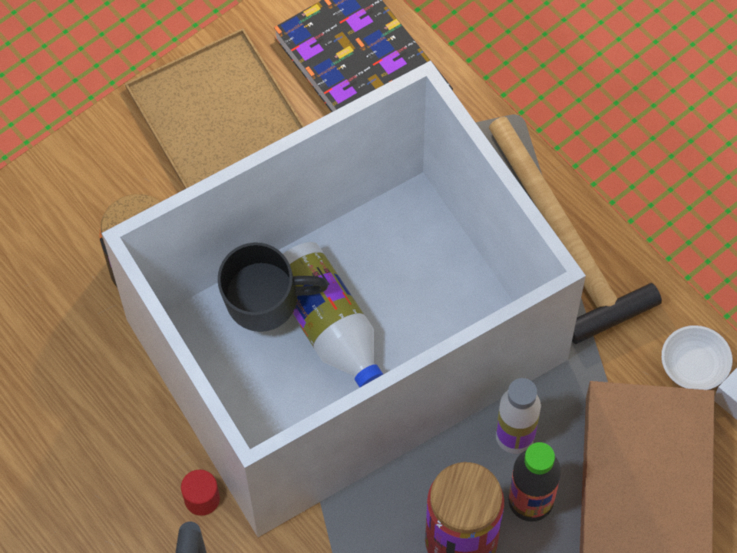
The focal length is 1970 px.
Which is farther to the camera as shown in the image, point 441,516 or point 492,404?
point 492,404

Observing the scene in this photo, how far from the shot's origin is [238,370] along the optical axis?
2.204 meters

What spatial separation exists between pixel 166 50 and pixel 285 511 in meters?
1.182

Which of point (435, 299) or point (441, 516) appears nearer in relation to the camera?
point (441, 516)

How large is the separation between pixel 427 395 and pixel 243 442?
0.720 ft

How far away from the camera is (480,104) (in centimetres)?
235.5

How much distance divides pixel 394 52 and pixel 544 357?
0.439 metres

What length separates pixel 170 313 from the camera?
223.4 centimetres

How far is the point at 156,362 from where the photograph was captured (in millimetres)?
2175

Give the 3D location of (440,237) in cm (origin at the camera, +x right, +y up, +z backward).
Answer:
(8.3, 4.5, -227.3)

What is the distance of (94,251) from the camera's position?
2.275m

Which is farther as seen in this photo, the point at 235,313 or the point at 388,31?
the point at 388,31

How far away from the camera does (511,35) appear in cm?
309.8

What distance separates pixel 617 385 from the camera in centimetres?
214.3

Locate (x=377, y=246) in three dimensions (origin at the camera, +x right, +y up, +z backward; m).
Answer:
(0.010, 0.035, -2.269)

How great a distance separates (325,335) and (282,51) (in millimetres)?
413

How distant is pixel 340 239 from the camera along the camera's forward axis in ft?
7.458
